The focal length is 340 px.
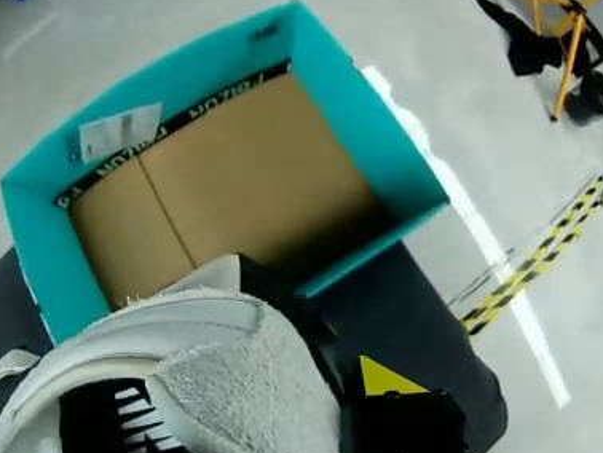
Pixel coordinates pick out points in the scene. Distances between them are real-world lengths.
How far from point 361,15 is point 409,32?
248 millimetres

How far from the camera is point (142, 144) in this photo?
420 millimetres

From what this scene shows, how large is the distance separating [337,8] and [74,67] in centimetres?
135.0

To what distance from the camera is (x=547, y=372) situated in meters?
1.152

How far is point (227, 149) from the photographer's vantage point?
0.444 metres

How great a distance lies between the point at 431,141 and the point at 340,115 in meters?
1.045

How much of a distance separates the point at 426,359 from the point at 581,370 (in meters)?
1.542

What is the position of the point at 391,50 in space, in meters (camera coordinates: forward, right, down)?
(1.367, 0.398, -0.819)

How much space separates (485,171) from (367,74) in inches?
26.20

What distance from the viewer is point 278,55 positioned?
0.409 metres

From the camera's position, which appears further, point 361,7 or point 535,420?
point 361,7

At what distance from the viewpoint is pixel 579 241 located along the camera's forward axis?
4.169ft

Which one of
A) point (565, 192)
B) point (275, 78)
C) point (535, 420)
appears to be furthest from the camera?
point (565, 192)

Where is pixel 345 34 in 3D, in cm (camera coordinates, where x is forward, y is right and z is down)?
(136.9, 18.3, -88.8)

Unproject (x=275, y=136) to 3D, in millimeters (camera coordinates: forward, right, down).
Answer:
(449, -37, -123)

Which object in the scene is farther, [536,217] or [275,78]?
[536,217]

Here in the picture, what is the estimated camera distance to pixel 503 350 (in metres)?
1.166

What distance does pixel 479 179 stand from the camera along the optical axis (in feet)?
4.220

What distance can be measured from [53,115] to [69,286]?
1.444m

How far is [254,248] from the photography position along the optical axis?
1.395 ft

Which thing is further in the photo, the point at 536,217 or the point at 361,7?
the point at 361,7

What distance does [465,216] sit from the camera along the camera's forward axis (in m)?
1.255

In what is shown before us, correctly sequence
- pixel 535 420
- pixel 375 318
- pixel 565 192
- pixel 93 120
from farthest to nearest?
pixel 565 192, pixel 535 420, pixel 375 318, pixel 93 120
